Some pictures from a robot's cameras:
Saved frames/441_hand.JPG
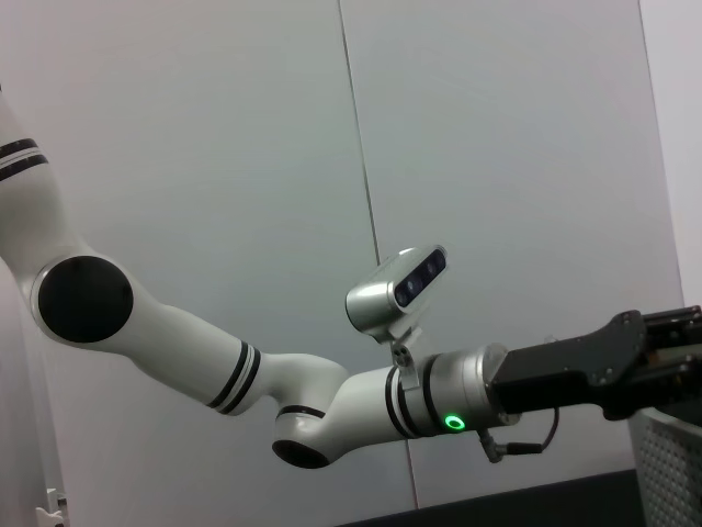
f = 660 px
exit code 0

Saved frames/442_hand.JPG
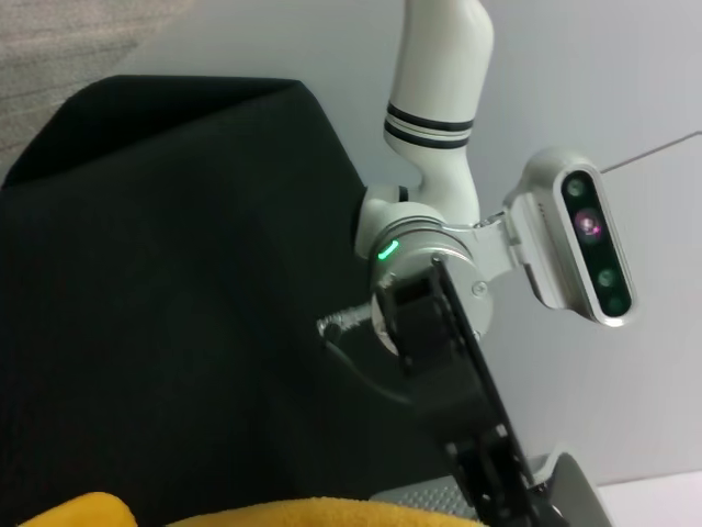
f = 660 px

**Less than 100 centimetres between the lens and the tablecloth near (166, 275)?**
yes

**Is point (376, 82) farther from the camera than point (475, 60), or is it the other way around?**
point (376, 82)

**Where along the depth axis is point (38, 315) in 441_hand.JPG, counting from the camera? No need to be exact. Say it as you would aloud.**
forty-six centimetres

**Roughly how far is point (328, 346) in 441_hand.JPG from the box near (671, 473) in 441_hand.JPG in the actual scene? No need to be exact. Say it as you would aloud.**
forty-one centimetres

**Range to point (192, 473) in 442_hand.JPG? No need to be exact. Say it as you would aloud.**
forty-seven centimetres

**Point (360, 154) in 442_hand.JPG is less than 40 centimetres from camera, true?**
no

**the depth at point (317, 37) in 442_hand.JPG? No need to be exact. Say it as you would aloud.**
seventy-six centimetres

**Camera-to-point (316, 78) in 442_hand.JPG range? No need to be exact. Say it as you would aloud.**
seventy-eight centimetres

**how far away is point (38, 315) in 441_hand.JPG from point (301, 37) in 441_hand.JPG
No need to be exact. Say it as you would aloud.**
forty-eight centimetres

